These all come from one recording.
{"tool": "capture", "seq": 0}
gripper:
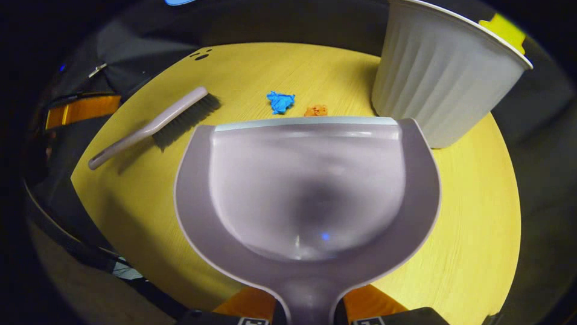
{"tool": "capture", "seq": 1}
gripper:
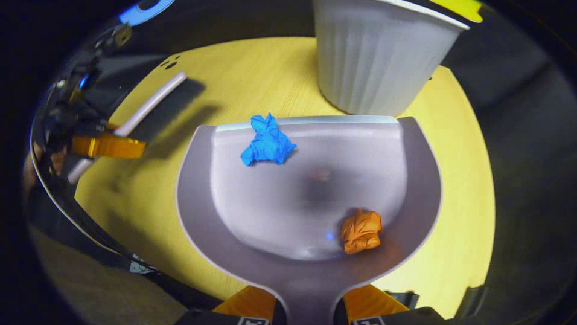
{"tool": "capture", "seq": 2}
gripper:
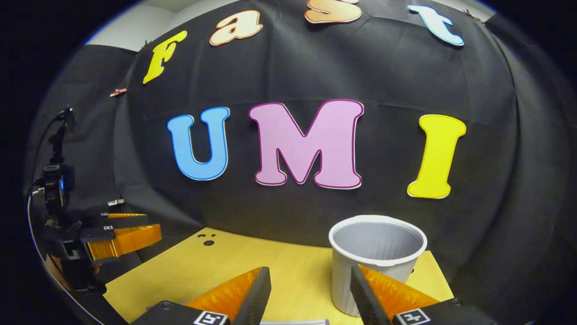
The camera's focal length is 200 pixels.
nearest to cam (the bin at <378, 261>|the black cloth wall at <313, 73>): The bin
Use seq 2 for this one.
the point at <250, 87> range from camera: 591 mm
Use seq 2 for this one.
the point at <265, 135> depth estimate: 613 mm
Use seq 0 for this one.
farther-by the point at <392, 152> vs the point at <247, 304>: 82 mm
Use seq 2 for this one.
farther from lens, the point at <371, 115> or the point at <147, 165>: The point at <147, 165>
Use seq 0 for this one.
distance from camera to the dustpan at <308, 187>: 160 mm
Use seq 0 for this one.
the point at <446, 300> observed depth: 105 mm
